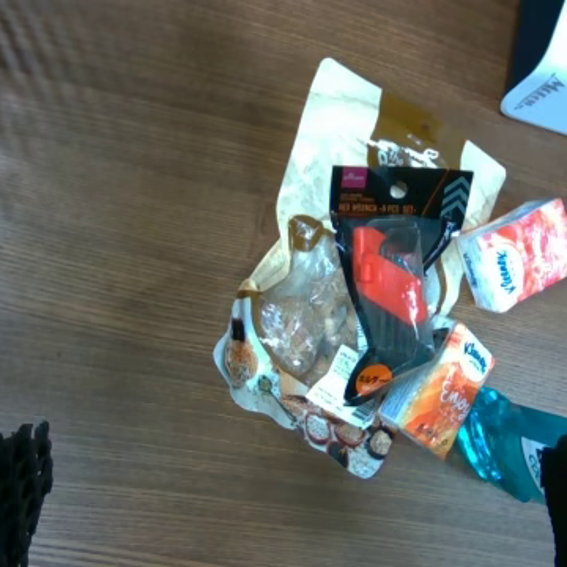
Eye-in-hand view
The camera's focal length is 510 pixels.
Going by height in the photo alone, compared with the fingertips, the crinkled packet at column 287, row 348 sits higher.
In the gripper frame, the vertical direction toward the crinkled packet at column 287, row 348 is down.
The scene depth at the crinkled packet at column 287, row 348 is 28.9 centimeters.
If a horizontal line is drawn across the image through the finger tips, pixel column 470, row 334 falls above it.
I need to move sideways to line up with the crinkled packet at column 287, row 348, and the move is 0.3 centimeters left.
